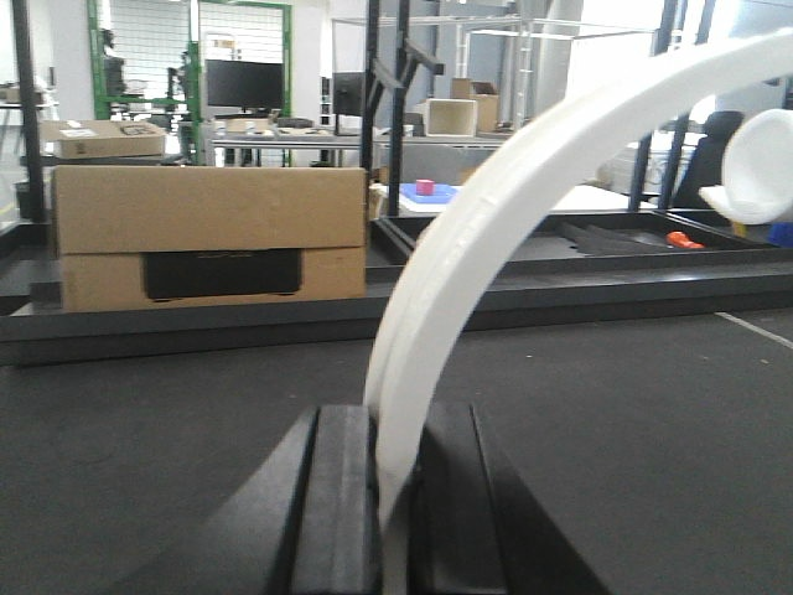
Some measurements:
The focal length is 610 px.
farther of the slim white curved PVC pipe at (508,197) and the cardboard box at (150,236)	The cardboard box
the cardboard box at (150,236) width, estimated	0.213 m
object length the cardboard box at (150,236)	0.452 m
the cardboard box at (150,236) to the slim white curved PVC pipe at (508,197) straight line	0.907 m
